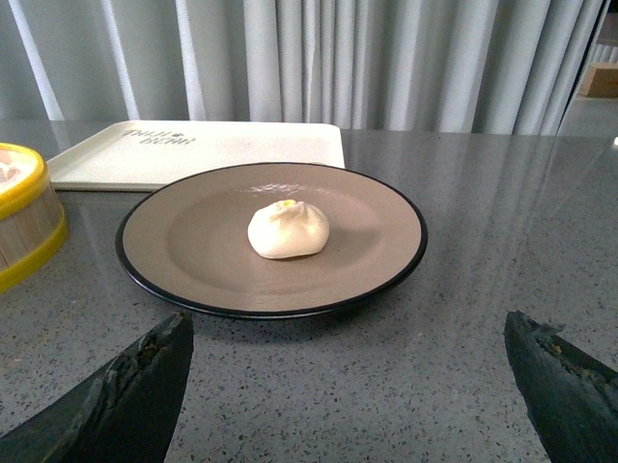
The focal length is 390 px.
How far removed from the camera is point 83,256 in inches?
12.98

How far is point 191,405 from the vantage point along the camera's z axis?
0.205 meters

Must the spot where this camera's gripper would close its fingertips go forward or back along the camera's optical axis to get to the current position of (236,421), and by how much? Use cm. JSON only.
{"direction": "forward", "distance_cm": 9.7}

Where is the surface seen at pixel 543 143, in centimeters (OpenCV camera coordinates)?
(38.3, -15.3, 62.4)

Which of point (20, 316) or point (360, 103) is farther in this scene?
point (360, 103)

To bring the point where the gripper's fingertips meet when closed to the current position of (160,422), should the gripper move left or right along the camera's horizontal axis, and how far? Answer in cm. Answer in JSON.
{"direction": "left", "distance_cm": 4.1}

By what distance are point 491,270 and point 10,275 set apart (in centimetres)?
37.9

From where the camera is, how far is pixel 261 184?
0.372 meters

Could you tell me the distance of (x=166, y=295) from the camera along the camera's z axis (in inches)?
8.32

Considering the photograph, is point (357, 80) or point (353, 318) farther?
point (357, 80)

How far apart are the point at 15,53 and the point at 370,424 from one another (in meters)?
0.858

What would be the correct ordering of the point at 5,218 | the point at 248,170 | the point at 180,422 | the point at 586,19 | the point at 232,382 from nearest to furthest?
1. the point at 180,422
2. the point at 232,382
3. the point at 5,218
4. the point at 248,170
5. the point at 586,19

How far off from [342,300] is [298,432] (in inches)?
2.77

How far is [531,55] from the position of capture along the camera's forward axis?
599 mm

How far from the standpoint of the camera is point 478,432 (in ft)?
0.633

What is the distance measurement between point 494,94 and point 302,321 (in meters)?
0.597

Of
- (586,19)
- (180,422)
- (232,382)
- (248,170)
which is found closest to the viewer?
(180,422)

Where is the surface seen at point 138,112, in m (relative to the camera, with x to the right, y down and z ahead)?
(-0.314, -0.228, 0.702)

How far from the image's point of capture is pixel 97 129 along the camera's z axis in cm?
67.7

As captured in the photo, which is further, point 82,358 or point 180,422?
point 82,358

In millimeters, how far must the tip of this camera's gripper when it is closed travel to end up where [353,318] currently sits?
169

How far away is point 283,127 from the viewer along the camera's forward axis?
662 mm

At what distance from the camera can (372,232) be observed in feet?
0.996

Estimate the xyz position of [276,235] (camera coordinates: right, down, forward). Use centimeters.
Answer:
(-2.3, 0.0, 26.9)

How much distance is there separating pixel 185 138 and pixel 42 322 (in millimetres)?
427

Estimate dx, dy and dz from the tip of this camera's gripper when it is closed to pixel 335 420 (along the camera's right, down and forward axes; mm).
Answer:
(6, 73, 98)

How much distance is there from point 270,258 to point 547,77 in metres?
0.595
